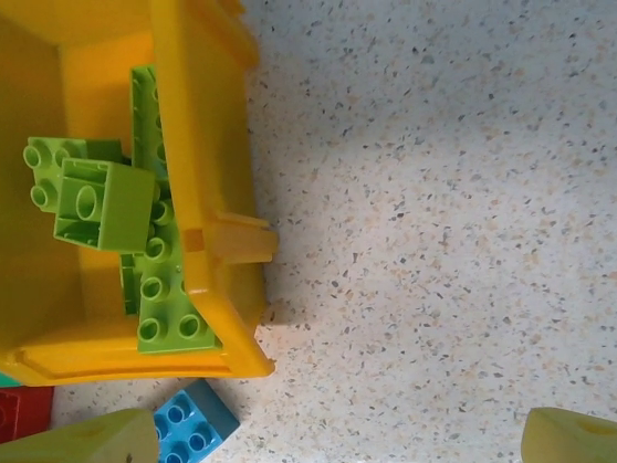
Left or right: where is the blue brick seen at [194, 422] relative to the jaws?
left
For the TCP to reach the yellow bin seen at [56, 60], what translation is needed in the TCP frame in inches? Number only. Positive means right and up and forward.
(-5.4, +2.8, +6.5)
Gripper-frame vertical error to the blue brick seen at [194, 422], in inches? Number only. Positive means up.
-3.2
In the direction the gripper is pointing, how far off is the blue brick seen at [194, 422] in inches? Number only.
3.2
